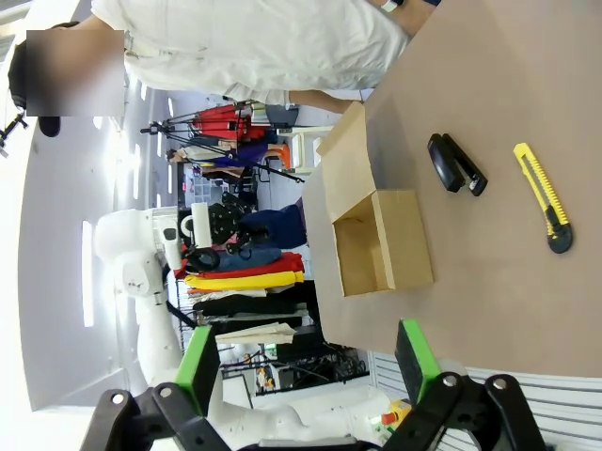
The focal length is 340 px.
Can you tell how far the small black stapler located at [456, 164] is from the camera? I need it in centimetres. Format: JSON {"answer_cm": 45}
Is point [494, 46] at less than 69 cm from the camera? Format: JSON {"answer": true}
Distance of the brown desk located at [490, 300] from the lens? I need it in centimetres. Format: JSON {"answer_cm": 44}
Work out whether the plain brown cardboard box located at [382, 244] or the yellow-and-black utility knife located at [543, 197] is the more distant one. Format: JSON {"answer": "plain brown cardboard box"}
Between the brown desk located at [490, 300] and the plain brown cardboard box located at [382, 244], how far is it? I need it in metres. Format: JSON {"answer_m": 0.21}
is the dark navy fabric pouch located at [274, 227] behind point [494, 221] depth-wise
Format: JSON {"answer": true}
